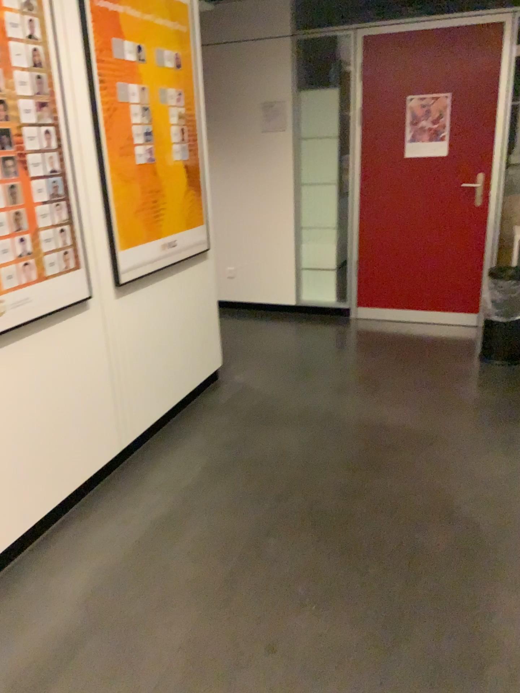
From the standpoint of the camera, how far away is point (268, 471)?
2.66m

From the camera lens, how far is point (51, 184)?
2.11 metres

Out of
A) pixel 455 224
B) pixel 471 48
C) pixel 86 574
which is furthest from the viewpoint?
pixel 455 224

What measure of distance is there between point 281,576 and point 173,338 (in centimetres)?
150

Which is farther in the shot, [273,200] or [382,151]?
[273,200]

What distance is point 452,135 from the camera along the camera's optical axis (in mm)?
4141

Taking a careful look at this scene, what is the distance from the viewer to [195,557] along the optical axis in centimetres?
211

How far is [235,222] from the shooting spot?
16.3 ft

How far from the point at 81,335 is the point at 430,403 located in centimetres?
194

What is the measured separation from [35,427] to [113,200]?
39.9 inches

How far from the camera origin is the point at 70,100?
2.20 m

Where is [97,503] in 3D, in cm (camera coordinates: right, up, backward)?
(-68, -69, -244)

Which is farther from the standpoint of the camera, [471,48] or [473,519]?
[471,48]

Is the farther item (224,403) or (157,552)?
(224,403)

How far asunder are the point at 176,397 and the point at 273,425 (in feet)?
1.84

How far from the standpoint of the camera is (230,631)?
1787mm

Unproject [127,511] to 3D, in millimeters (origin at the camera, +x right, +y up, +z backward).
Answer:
(-541, -711, -2383)

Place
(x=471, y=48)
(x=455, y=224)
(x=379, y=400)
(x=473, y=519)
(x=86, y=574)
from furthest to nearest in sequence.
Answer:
1. (x=455, y=224)
2. (x=471, y=48)
3. (x=379, y=400)
4. (x=473, y=519)
5. (x=86, y=574)

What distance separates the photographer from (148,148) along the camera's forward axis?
2691 millimetres

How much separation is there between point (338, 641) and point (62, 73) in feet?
7.09

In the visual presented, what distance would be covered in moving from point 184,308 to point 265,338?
50.6 inches

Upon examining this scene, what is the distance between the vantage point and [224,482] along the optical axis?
2582 mm

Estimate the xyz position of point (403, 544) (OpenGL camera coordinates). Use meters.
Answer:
(0.53, -0.76, -2.14)
